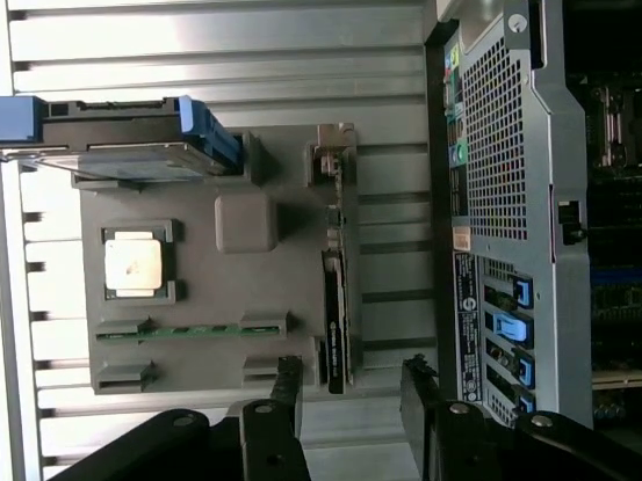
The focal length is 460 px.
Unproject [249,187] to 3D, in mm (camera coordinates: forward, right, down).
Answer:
(360, -56, -42)

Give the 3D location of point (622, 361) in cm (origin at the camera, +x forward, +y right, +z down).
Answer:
(35.7, 24.1, 9.7)

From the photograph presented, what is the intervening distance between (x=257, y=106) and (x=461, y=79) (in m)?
0.16

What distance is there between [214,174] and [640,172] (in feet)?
1.07

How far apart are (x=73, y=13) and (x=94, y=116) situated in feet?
0.71

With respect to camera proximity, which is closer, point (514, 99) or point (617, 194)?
point (514, 99)

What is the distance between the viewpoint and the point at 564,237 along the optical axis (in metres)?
0.20

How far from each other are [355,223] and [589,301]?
0.20 meters

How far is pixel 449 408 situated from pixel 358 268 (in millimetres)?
268

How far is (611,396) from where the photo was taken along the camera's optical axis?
0.36 meters

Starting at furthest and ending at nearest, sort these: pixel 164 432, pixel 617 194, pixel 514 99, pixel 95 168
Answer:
pixel 617 194 → pixel 95 168 → pixel 514 99 → pixel 164 432

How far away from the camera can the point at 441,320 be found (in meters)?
0.36

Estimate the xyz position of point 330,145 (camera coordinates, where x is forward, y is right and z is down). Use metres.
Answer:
(0.243, 0.005, -0.051)

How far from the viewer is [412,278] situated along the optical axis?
0.37 m

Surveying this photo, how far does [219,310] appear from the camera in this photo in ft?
1.21

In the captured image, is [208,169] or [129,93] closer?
[208,169]

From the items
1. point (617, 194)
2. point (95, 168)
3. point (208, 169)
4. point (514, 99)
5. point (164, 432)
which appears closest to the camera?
point (164, 432)

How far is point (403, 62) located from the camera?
364 mm

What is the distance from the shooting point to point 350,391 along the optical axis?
37.8 cm

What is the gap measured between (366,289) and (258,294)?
8.7 centimetres

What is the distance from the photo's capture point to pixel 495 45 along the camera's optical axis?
9.88 inches

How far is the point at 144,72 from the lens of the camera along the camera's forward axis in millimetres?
365

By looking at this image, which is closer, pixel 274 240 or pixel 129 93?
pixel 274 240
